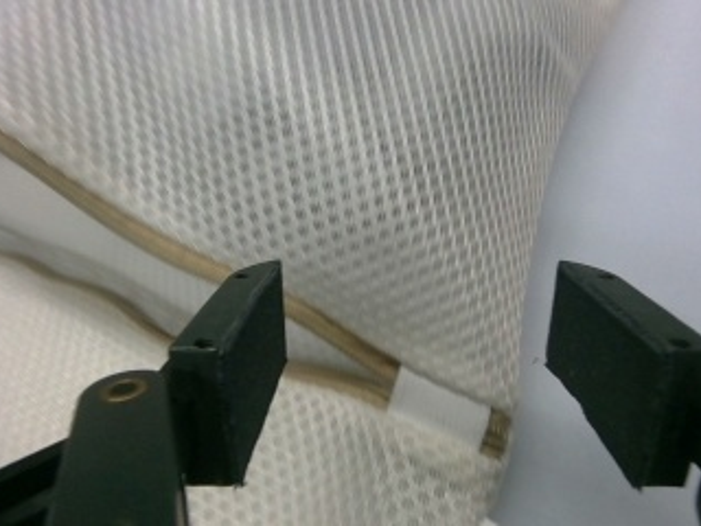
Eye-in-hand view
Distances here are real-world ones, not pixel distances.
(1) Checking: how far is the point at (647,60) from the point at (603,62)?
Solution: 20 mm
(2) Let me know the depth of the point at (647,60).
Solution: 216 mm
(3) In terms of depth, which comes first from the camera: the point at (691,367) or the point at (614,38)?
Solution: the point at (691,367)
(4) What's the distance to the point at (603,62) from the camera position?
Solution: 218 mm
